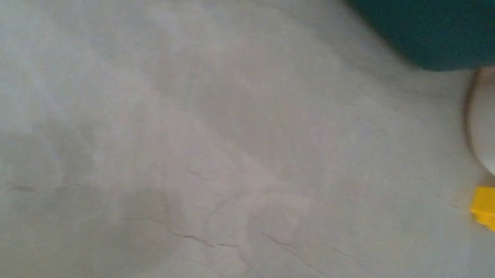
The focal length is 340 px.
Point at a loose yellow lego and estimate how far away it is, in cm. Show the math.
Position in the image: (484, 208)
Edges: (483, 186), (483, 225)
Size in the image = 225 - 186 = 39 px
Actual size ≈ 2.7 cm
Distance from the camera = focal length * actual size / size in the image = 340 * 2.7 / 39 = 23.5 cm
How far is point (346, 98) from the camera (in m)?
0.188
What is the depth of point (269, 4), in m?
0.164
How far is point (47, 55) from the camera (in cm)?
12.6
